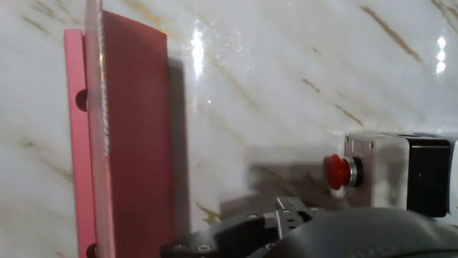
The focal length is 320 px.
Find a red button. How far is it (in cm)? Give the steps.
Location: (338, 167)
Edge pixels: (338, 155), (338, 189)
Size in the image = 189 - 155 = 34 px
Actual size ≈ 3.2 cm
Distance = focal length * actual size / size in the image = 320 * 3.2 / 34 = 30.1 cm
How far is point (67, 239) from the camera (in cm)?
35.7
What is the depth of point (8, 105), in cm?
34.3
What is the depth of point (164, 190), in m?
0.34
